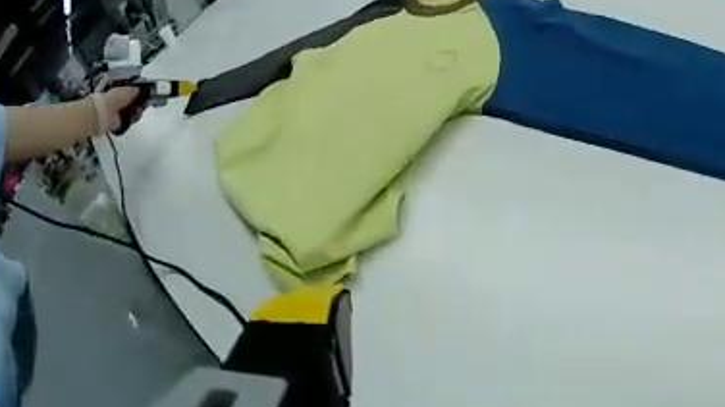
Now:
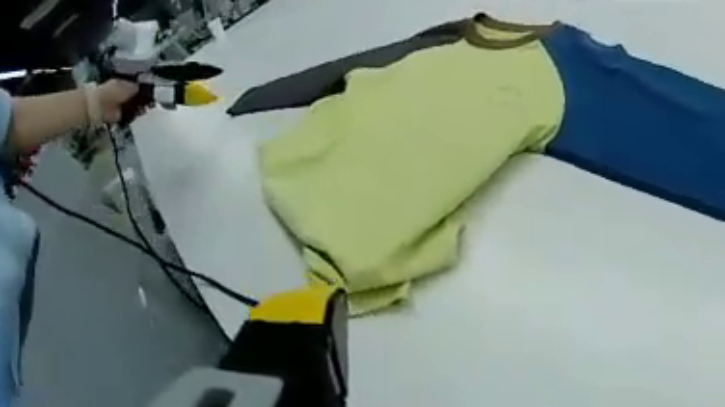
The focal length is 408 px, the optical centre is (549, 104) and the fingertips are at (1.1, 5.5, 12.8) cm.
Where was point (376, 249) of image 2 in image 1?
[323, 228]
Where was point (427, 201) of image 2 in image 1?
[367, 174]
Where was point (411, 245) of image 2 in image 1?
[354, 219]
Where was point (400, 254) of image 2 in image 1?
[344, 229]
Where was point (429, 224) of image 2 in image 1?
[370, 196]
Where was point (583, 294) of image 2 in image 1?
[525, 251]
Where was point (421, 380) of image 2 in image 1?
[375, 354]
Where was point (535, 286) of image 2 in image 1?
[477, 247]
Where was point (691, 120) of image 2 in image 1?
[628, 67]
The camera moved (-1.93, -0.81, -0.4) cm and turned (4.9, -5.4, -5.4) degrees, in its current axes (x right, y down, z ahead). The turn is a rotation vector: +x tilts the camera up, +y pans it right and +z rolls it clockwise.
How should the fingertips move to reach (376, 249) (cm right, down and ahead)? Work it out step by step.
In image 1: (323, 228)
Lens distortion: too large to triangulate
Depth ≈ 22.4 cm
Right of the camera ≈ -10.6 cm
Down from the camera ≈ 8.9 cm
From the fingertips = (right, down, depth) - fingertips = (-10.6, 8.9, 22.4) - (1.1, 5.5, 12.8) = (-11.7, 3.4, 9.6) cm
Between the fingers? no
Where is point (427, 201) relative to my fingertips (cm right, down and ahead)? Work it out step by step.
In image 1: (367, 174)
Lens distortion: too large to triangulate
Depth ≈ 26.5 cm
Right of the camera ≈ -8.3 cm
Down from the camera ≈ 6.6 cm
From the fingertips = (right, down, depth) - fingertips = (-8.3, 6.6, 26.5) - (1.1, 5.5, 12.8) = (-9.4, 1.1, 13.7) cm
Between the fingers? no
